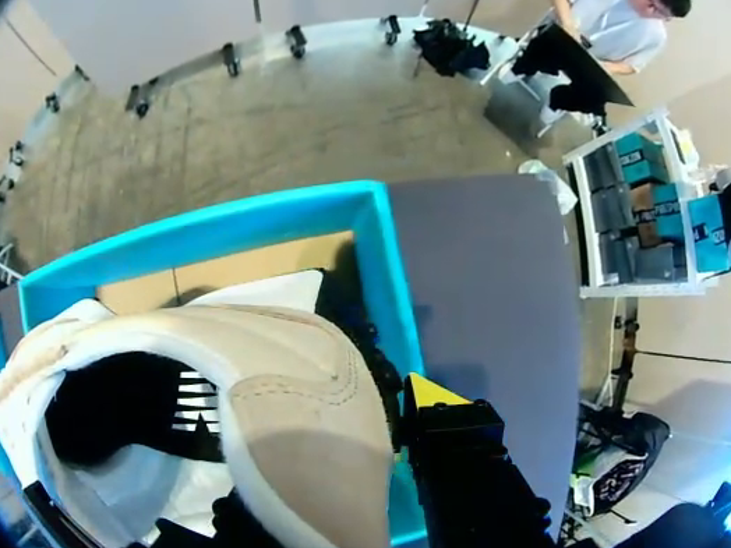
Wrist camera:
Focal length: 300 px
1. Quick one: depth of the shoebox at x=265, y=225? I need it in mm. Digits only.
215
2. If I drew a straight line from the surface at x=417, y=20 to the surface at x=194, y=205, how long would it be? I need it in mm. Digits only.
1458
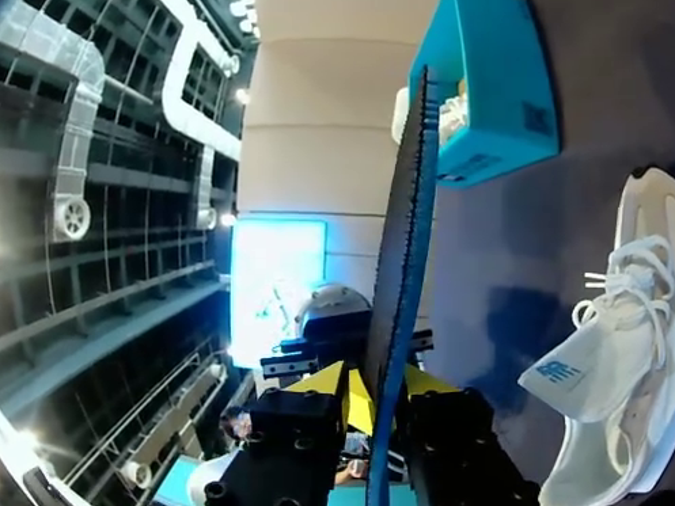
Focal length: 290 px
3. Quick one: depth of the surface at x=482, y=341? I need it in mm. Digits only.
493
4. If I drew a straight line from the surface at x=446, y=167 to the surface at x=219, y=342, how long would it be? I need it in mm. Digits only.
7698
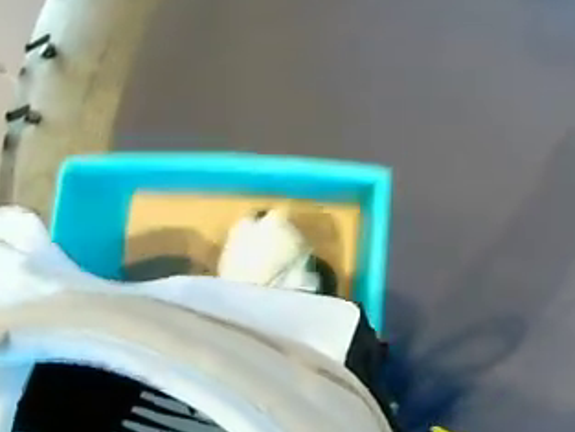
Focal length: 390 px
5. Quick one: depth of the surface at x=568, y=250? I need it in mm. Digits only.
407
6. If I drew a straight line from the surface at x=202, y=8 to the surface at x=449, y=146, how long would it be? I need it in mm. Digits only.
394
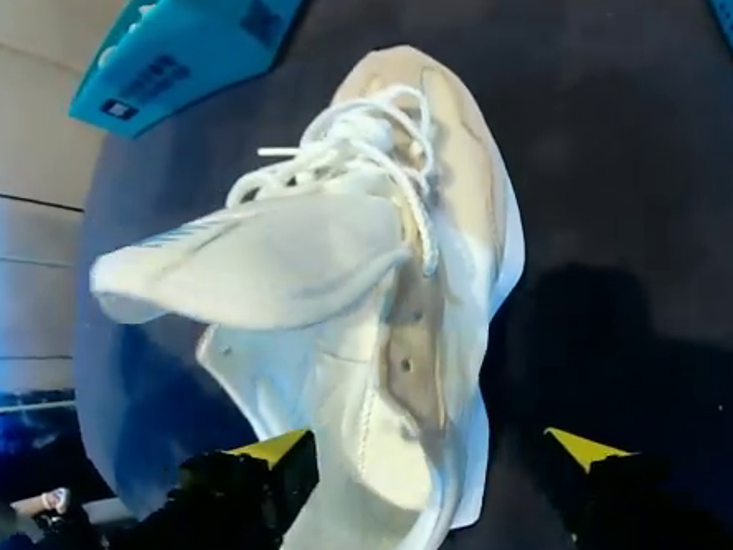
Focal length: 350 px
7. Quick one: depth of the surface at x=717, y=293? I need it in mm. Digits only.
119
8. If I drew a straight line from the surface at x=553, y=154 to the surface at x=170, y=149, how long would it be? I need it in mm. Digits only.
420
